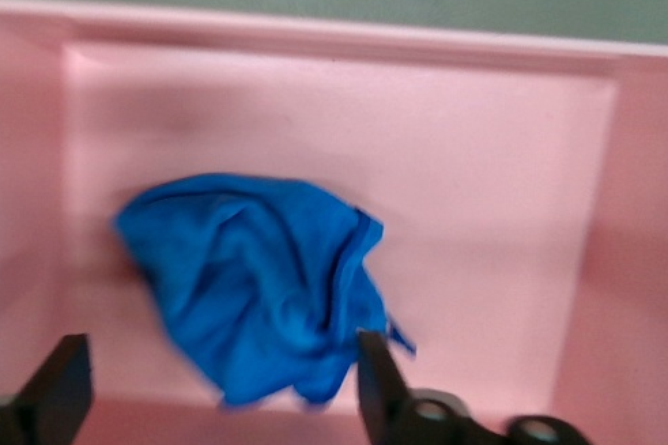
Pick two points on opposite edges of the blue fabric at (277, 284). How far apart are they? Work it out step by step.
Physical span ≈ 14.2 cm
Edges: (223, 174), (333, 397)
Apparent span = √((333 − 223)² + (397 − 174)²) = 249 px
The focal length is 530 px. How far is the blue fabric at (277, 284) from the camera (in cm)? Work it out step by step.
Distance = focal length × physical span / apparent span = 530 × 14.2 / 249 = 30.2 cm
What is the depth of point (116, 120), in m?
0.299
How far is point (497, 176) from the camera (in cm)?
30.4
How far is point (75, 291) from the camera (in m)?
0.322
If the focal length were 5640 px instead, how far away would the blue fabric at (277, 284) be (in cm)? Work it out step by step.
Distance = focal length × physical span / apparent span = 5640 × 14.2 / 249 = 321.6 cm
